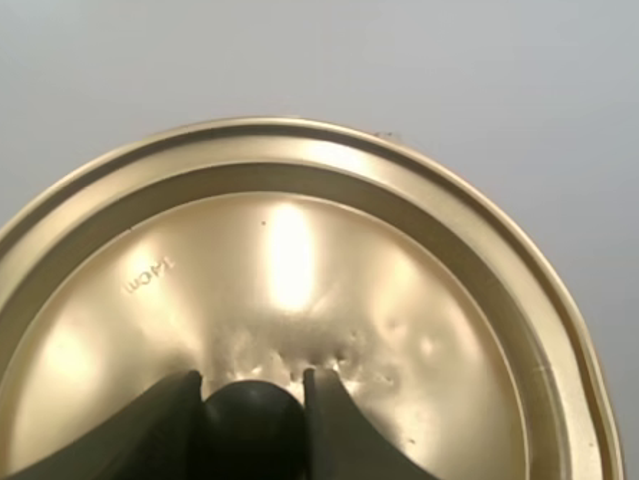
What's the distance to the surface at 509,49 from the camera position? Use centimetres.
44.1 cm

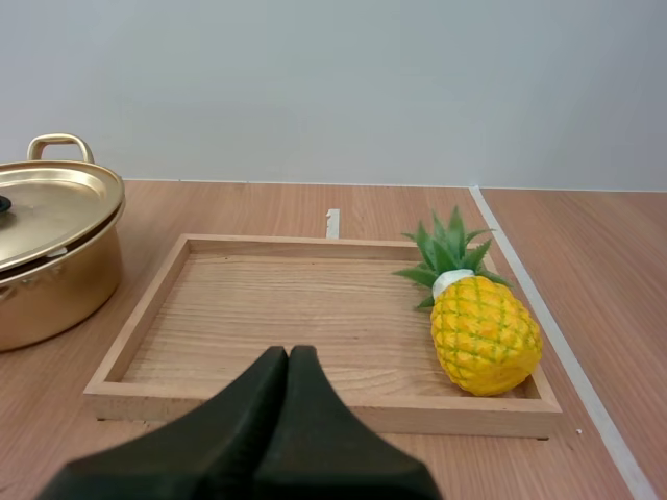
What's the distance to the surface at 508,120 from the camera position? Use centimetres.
42.7 cm

